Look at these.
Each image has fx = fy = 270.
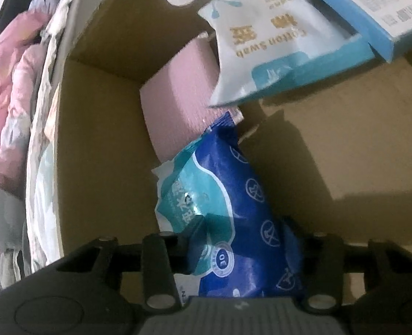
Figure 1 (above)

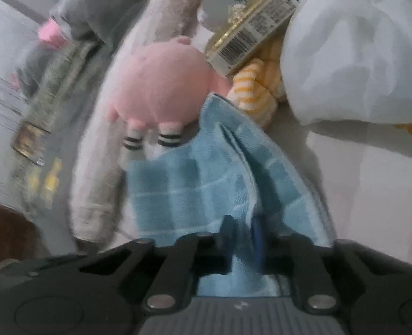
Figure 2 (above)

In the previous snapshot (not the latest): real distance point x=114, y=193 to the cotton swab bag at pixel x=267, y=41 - 13.8 cm
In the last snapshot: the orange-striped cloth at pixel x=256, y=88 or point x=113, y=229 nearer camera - the orange-striped cloth at pixel x=256, y=88
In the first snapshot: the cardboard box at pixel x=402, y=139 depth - 12.3 cm
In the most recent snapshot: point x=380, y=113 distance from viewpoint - 11.3 cm
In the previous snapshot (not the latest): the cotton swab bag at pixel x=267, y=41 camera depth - 14.6 cm
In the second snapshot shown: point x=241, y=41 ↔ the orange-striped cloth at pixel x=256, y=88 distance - 3.4 cm
